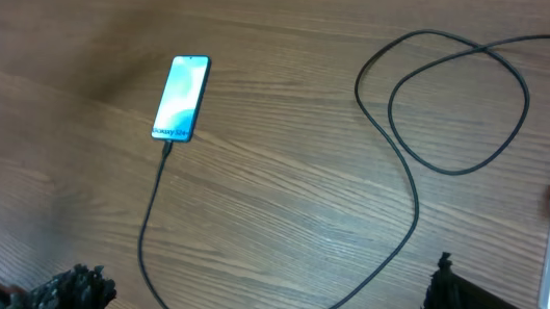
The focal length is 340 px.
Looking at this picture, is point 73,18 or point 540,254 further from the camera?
point 73,18

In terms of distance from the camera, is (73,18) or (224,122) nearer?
(224,122)

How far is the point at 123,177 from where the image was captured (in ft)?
1.88

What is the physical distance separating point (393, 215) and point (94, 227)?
0.48 m

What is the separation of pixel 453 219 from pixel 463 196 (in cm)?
3.2

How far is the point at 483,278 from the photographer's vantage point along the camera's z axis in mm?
397

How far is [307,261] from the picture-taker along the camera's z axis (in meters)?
0.45

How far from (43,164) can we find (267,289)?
1.630ft

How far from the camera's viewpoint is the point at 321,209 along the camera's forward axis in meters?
0.47

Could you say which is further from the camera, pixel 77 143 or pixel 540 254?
pixel 77 143

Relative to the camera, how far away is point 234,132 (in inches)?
21.37

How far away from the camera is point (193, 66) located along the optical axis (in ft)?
1.95

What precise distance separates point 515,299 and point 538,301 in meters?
0.02

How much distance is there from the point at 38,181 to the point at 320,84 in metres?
0.55

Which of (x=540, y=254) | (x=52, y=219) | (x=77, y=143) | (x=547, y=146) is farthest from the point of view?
(x=77, y=143)

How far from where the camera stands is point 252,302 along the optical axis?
45.5 cm

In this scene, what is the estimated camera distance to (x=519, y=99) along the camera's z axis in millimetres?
450

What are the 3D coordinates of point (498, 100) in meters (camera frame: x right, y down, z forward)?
(0.298, -0.072, 0.456)

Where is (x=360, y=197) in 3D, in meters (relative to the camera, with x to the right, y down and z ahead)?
(0.116, 0.058, 0.462)

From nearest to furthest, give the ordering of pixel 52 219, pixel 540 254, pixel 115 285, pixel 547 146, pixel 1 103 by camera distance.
1. pixel 540 254
2. pixel 547 146
3. pixel 115 285
4. pixel 52 219
5. pixel 1 103

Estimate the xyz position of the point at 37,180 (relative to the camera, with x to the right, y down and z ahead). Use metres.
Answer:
(-0.449, 0.049, 0.622)

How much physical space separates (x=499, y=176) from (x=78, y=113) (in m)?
0.71

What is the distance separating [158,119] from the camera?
0.58 metres
